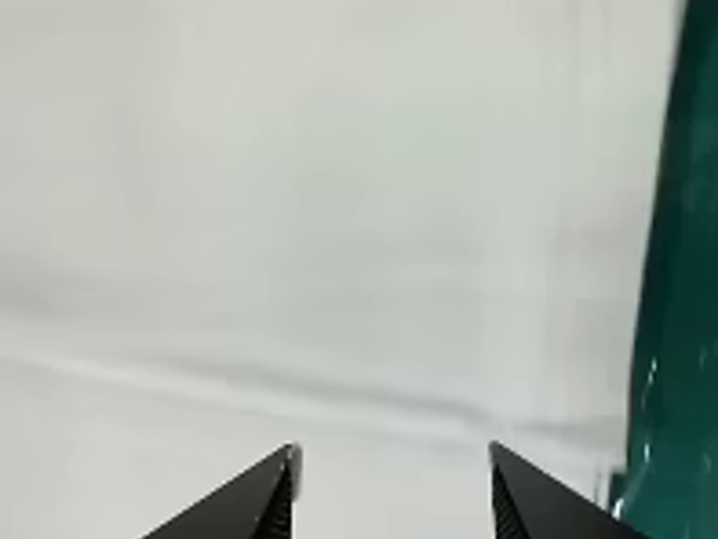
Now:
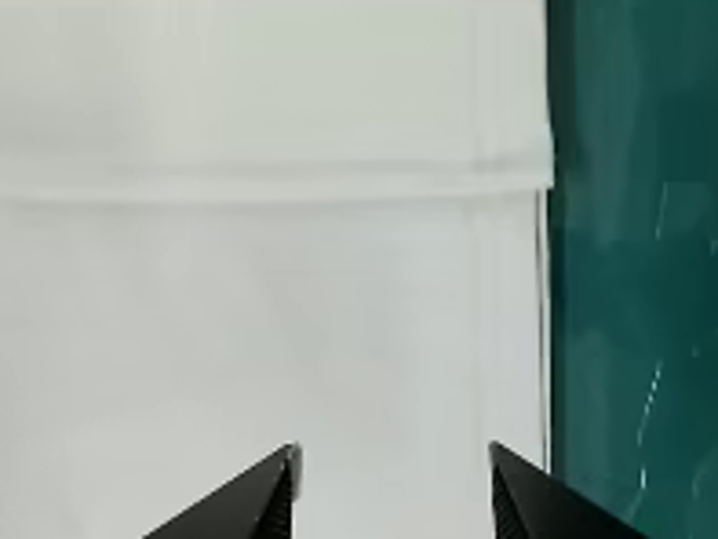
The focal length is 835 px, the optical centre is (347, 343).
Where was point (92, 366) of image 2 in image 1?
[97, 536]
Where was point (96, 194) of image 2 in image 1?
[113, 369]
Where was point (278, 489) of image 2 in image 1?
on the gripper
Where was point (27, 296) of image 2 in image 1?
[28, 456]
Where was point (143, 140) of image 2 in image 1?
[171, 323]
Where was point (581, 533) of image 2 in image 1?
on the gripper
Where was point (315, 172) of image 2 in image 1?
[364, 392]
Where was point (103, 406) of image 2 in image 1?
out of view
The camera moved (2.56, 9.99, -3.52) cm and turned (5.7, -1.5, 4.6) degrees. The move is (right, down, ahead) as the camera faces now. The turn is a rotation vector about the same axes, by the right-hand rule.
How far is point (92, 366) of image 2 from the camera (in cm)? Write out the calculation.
Same point in image 1: (97, 536)
Lens distortion: small
With the camera's turn undone = (97, 536) rotated by (-5.7, 1.5, -4.6) degrees = (134, 643)
Shift in y = 643 - 366 = 277 px
Pixels from centre = 643 - 343 = 300 px
Depth = (focal length * move down - pixels from centre * move ahead) / shift = (835 * 9.99 - 300 * (-3.52)) / 277 = (8341.65 - (-1056)) / 277 = 9397.65 / 277 = 33.9 cm
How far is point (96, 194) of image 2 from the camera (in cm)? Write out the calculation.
Same point in image 1: (113, 369)
Lens distortion: small
With the camera's turn undone = (113, 369) rotated by (-5.7, 1.5, -4.6) degrees = (141, 470)
Shift in y = 470 - 194 = 276 px
Pixels from centre = 470 - 343 = 127 px
Depth = (focal length * move down - pixels from centre * move ahead) / shift = (835 * 9.99 - 127 * (-3.52)) / 276 = (8341.65 - (-447.04)) / 276 = 8788.69 / 276 = 31.8 cm
